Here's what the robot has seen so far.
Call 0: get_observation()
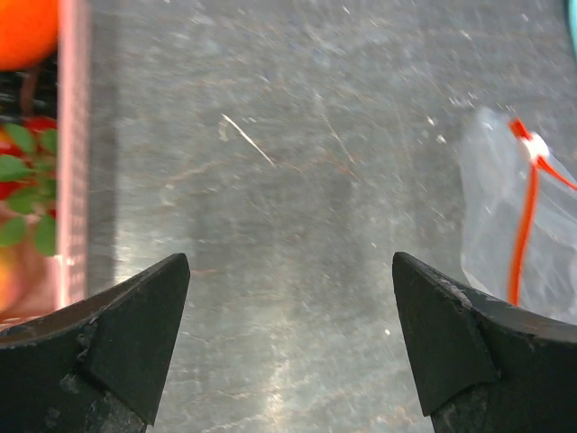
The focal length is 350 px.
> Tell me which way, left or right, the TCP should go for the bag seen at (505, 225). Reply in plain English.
I'm going with right.
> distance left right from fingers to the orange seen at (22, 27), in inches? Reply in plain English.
6.4 in to the left, more or less.
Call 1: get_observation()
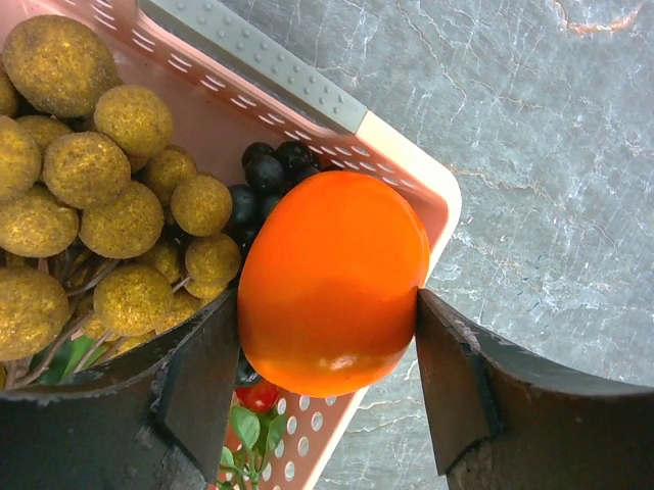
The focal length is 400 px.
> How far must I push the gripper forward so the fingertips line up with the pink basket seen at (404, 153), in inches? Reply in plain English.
1.9 in.
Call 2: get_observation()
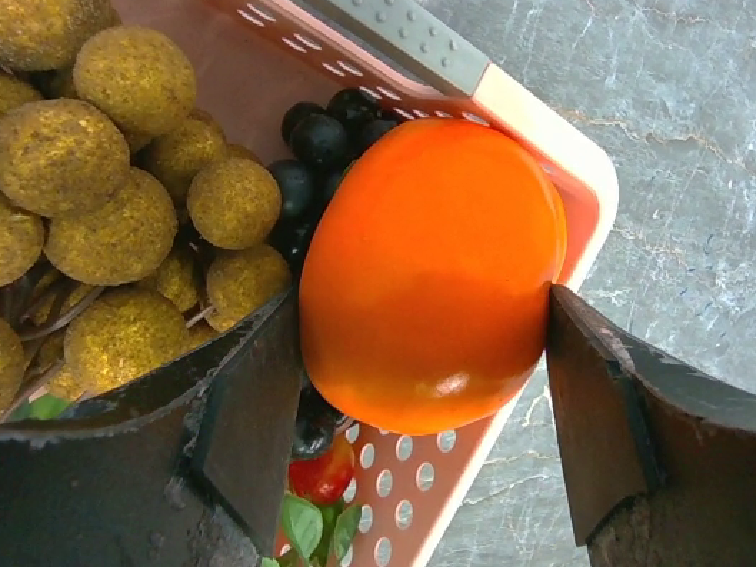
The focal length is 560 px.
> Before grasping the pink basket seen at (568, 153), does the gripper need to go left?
no
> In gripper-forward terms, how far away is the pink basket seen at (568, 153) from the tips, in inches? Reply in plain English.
About 1.3 in along the axis.
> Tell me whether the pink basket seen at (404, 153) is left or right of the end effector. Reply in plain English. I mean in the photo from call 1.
Should be right.
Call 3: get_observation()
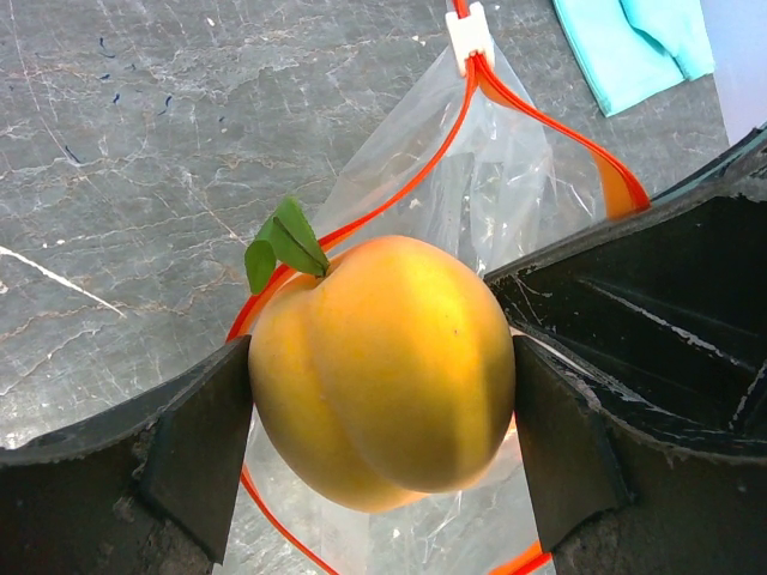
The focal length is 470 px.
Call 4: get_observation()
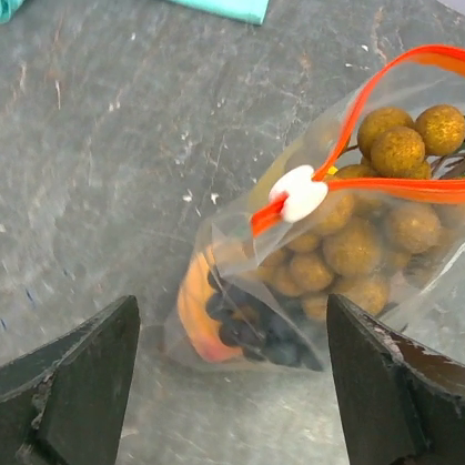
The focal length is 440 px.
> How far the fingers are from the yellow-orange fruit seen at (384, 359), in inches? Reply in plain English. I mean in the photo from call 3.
Roughly 1.5 in.
